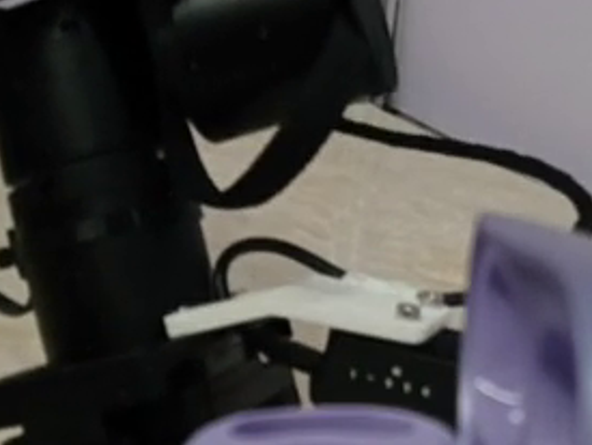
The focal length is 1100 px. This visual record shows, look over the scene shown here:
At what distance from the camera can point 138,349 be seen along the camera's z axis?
0.993 feet

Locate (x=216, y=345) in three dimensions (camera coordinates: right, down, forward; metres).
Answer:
(-0.022, 0.035, 0.310)

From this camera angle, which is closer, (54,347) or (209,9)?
(209,9)

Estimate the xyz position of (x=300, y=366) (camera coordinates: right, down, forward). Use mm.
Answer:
(1, 41, 310)

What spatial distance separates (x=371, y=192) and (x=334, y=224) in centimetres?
7.4

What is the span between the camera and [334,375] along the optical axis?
0.30 m

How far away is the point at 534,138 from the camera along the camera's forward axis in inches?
34.57

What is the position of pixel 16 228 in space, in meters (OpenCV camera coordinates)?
(-0.084, 0.002, 0.324)

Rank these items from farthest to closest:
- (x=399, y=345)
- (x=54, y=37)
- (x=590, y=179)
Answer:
(x=590, y=179), (x=54, y=37), (x=399, y=345)

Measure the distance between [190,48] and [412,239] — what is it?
40.7 centimetres

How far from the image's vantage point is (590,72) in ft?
2.68

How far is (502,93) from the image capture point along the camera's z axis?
35.52 inches

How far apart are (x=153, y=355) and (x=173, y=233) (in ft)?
0.15

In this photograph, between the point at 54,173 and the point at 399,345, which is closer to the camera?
the point at 399,345

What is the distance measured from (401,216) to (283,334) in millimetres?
414

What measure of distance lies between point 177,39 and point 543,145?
61.4cm

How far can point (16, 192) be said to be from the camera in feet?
1.05

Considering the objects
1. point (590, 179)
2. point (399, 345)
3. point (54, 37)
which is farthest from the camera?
point (590, 179)

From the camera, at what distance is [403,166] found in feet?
2.70

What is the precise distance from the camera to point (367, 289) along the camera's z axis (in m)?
0.31

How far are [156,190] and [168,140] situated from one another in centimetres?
1.5

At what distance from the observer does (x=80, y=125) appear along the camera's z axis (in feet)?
1.02

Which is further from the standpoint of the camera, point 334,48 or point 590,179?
point 590,179
